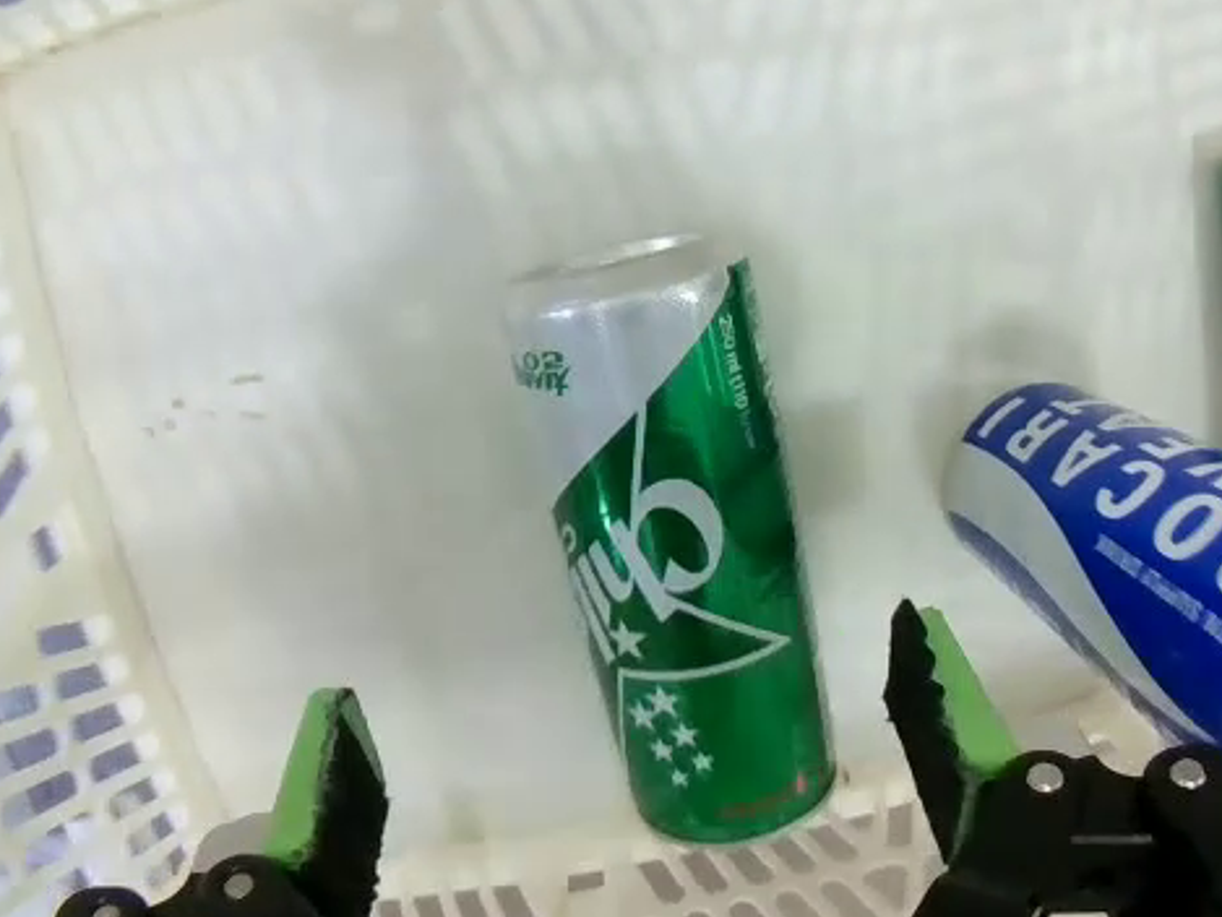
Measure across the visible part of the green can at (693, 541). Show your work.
Real size ≈ 4.8 cm
Endpoints: (565, 566), (793, 523)
Size in pixels = √((793 - 565)² + (566 - 523)²) = 232 px
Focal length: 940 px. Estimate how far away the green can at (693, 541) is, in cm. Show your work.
Distance from the camera = focal length × real size / size in pixels = 940 × 4.8 / 232 = 19.4 cm
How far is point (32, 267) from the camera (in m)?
0.212
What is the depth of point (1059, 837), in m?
0.080
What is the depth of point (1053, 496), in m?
0.177
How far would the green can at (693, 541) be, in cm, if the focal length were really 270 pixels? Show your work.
Distance from the camera = focal length × real size / size in pixels = 270 × 4.8 / 232 = 5.6 cm
